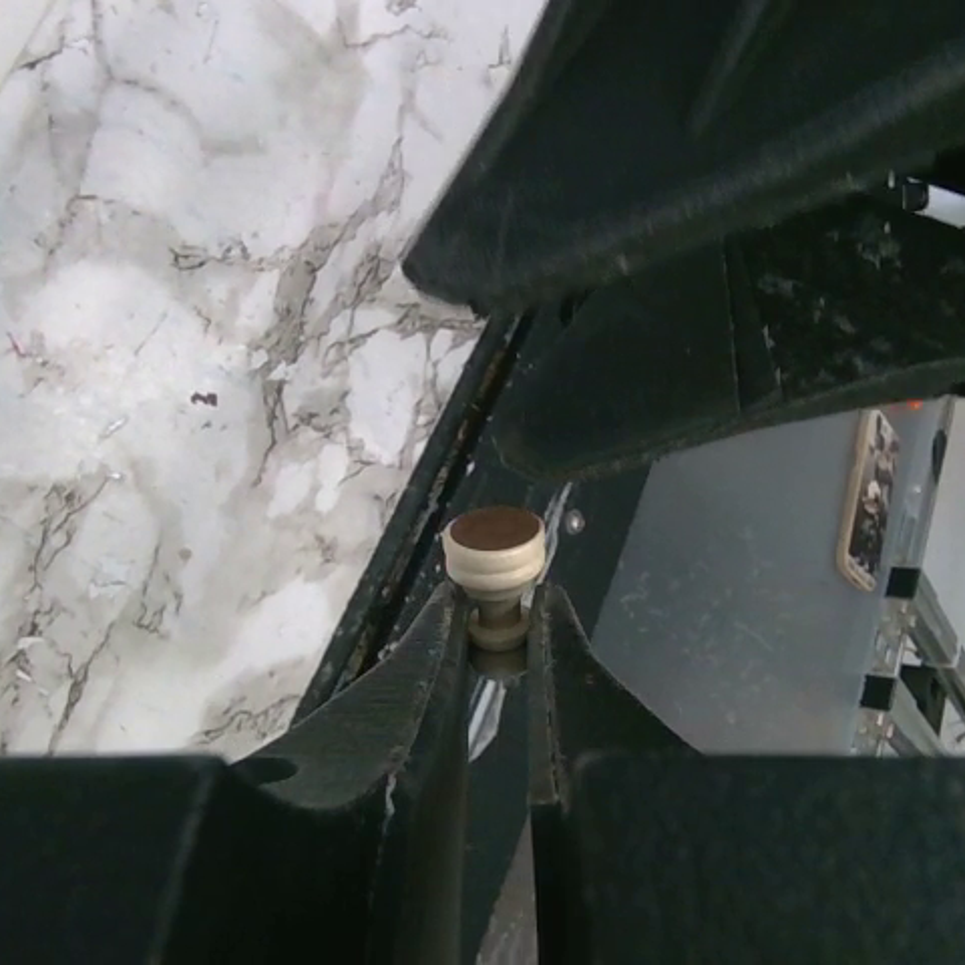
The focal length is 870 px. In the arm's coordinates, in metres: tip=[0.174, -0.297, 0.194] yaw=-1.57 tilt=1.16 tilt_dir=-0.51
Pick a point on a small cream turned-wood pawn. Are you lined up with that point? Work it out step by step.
Small cream turned-wood pawn: pixel (491, 541)
Where the gripper would land if lowered vertically: (77, 575)
Error right in the image ≈ -0.012 m, after correcting for the viewing angle (in raw pixels, the point is right of the landing spot)
Error up in the image ≈ 0.010 m
Image right, in the arm's axes = (cos(yaw), sin(yaw)) = (cos(-1.57), sin(-1.57)) = (0.001, -1.000)
Image up, in the arm's axes = (-sin(yaw), cos(yaw)) = (1.000, 0.001)
Move = error right × image right + error up × image up = -0.012 × (0.001, -1.000) + 0.010 × (1.000, 0.001) = (0.010, 0.012) m
Goal = tip + move = (0.174, -0.297) + (0.010, 0.012) = (0.184, -0.285) m
Length of the move = √(0.010² + 0.012²) = 0.016 m
Lined up (within 0.02 m)? 0.016 < 0.02, so yes
